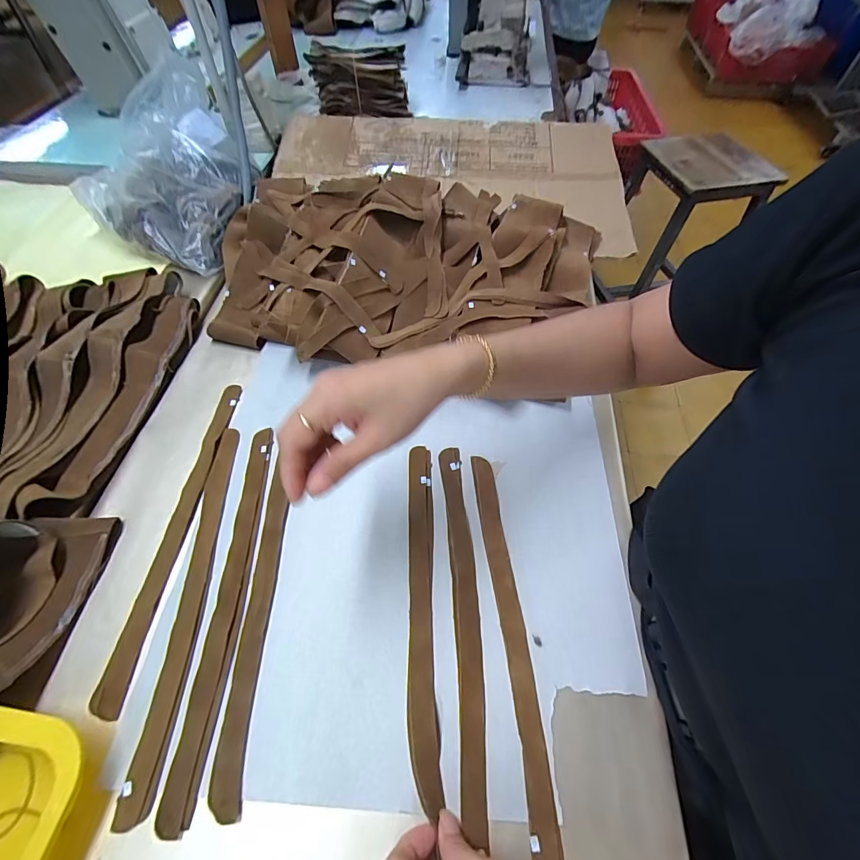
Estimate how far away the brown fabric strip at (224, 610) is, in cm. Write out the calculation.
Edge pixels: (271, 429), (165, 838)
True size ~ 37.4 cm
Size in pixels = sqrt((271 - 165)**2 + (838 - 429)**2) = 423 px
Focal length ~ 410 px
Distance = focal length * true size / size in pixels = 410 * 37.4 / 423 = 36.3 cm
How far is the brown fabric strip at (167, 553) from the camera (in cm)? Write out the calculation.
Edge pixels: (226, 388), (100, 720)
True size ~ 34.5 cm
Size in pixels = sqrt((226 - 100)**2 + (720 - 388)**2) = 355 px
Distance = focal length * true size / size in pixels = 410 * 34.5 / 355 = 39.8 cm
